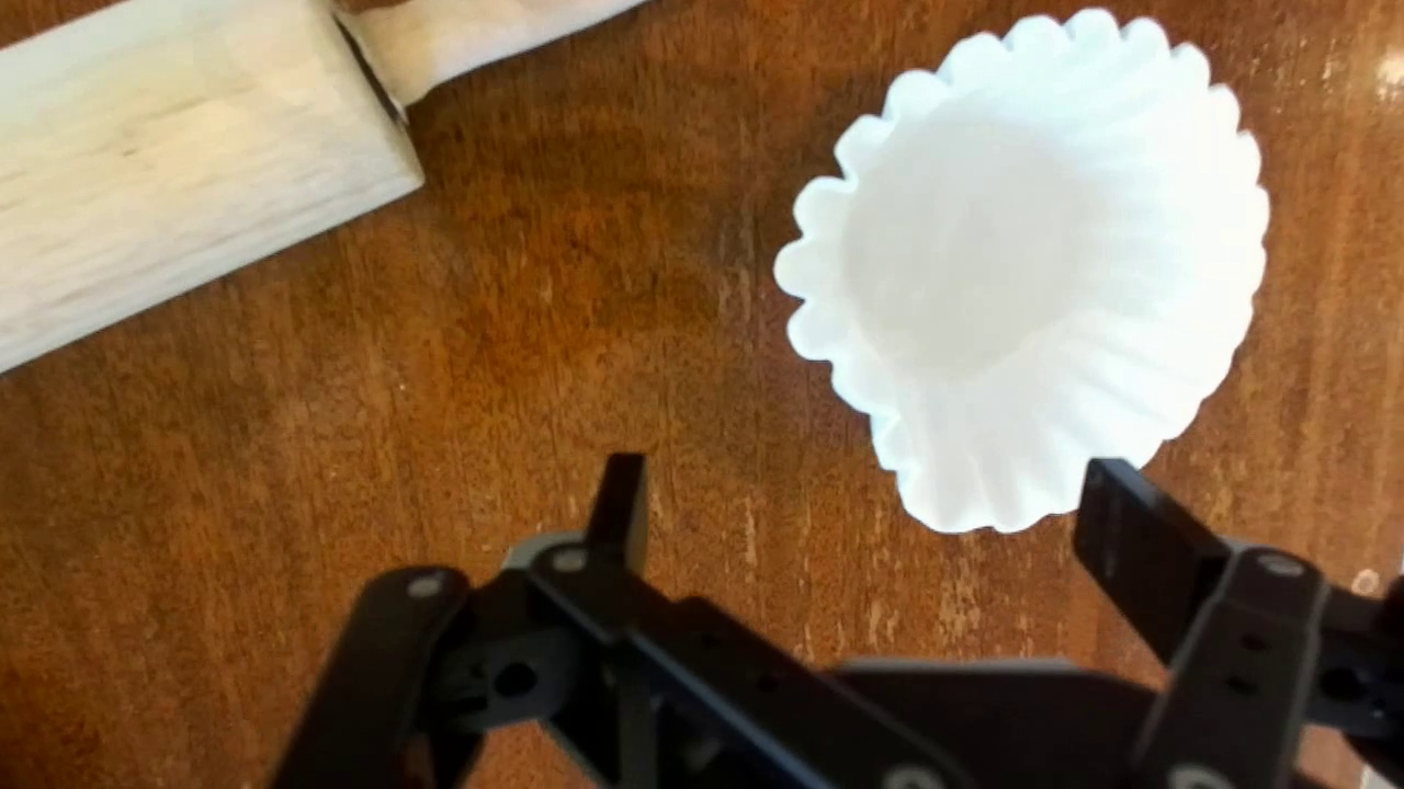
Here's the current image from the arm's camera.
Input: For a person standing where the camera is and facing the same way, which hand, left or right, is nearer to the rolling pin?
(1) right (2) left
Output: (2) left
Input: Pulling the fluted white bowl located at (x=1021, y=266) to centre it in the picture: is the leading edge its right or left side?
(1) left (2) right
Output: (1) left
